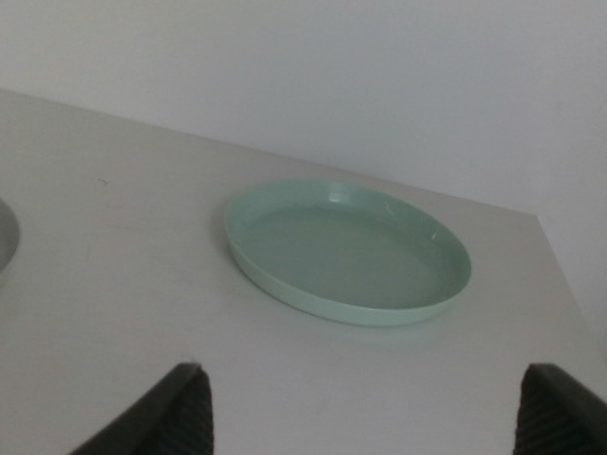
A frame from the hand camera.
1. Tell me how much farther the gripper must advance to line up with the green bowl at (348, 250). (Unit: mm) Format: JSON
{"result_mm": 376}
